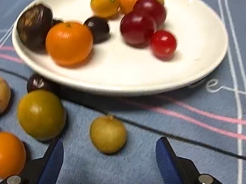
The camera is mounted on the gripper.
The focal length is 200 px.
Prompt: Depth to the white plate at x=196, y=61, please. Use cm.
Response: The white plate at x=196, y=61 sits about 19.1 cm away.

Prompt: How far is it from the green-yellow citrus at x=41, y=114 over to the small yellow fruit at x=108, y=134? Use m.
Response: My estimate is 0.050 m.

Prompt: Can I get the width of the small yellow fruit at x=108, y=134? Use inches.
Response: It's about 1.1 in across.

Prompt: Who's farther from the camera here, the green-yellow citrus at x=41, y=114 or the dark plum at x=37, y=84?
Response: The farther one is the dark plum.

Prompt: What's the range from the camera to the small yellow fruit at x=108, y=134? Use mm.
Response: 132 mm, roughly.

